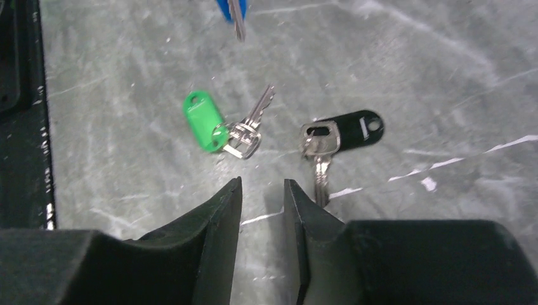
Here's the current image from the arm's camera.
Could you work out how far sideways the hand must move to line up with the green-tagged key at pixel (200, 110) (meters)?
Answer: For the fingers to line up with the green-tagged key at pixel (200, 110), the hand should shift 0.045 meters left.
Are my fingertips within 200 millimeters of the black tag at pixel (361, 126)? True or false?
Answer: True.
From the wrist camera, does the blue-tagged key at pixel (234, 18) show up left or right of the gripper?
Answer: With the gripper as reference, the blue-tagged key at pixel (234, 18) sits to the left.
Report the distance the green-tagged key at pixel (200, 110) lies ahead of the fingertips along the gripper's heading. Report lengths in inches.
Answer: The forward distance from the fingertips along the approach axis to the green-tagged key at pixel (200, 110) is 2.4 inches.
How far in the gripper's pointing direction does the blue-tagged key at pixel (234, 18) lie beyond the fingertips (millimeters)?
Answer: The forward distance from the fingertips along the approach axis to the blue-tagged key at pixel (234, 18) is 124 millimeters.
